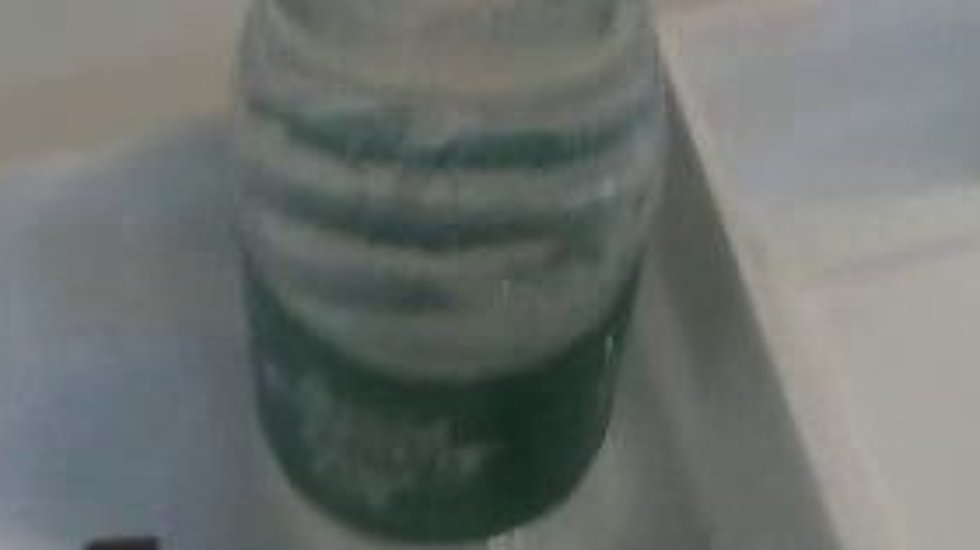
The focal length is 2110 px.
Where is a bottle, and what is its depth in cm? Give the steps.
Pixel: (449, 145)
Edge pixels: (239, 138), (663, 138)
Apparent span = 663 - 239 = 424 px
True span ≈ 5.6 cm
Depth = focal length × true span / apparent span = 2110 × 5.6 / 424 = 27.9 cm
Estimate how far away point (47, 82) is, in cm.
45.3
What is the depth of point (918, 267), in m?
0.327
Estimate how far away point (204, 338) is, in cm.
41.5
